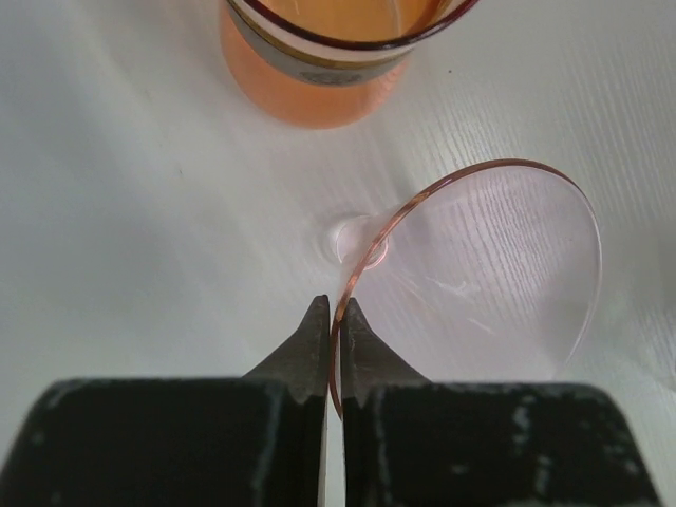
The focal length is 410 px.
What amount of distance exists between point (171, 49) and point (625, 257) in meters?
0.279

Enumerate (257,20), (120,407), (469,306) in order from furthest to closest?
1. (469,306)
2. (257,20)
3. (120,407)

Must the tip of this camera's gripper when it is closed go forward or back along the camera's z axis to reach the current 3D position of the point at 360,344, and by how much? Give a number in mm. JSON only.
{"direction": "back", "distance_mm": 51}

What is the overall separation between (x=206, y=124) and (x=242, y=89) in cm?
2.5

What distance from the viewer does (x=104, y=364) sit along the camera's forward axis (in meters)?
0.224

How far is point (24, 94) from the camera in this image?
0.189 metres

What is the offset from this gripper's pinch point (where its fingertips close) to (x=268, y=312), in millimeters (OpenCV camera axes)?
(-39, 13, 80)

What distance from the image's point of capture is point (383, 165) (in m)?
0.219

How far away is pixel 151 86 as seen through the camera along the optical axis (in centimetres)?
19.5

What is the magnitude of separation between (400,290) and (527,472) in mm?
204

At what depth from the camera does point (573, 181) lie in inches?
9.24

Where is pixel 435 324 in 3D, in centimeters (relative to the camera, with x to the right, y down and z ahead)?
(5.5, 4.0, 24.1)

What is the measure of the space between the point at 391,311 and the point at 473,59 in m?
0.140

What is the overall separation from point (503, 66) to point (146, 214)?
0.200 meters

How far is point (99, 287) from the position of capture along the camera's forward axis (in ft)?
0.703

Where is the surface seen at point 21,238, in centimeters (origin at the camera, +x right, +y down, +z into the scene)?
(-16.0, -0.9, 20.4)

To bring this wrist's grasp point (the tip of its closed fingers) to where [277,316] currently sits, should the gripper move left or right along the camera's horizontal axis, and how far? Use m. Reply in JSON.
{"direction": "left", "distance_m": 0.034}

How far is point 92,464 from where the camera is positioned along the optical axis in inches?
1.19

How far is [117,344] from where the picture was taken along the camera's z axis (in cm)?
22.3

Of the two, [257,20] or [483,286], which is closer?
[257,20]

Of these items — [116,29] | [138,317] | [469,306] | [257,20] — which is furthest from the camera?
[469,306]

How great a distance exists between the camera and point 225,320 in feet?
0.746

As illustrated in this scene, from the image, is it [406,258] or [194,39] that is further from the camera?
[406,258]

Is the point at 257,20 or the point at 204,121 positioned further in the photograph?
the point at 204,121

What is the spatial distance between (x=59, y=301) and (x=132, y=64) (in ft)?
0.411

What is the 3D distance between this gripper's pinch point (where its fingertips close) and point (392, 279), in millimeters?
87

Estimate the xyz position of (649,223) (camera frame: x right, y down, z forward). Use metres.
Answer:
(0.186, -0.020, 0.248)
